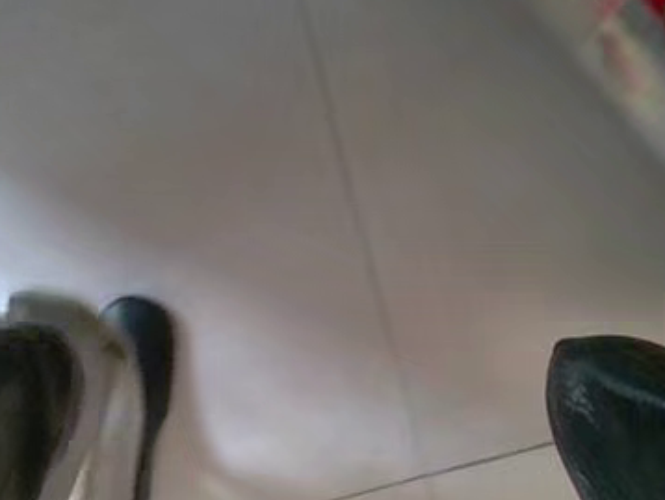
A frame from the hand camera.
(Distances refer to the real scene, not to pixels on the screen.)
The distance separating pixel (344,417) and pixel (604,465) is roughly 56 cm.
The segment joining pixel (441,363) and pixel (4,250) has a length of 38 cm.
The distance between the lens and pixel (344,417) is 64 cm.
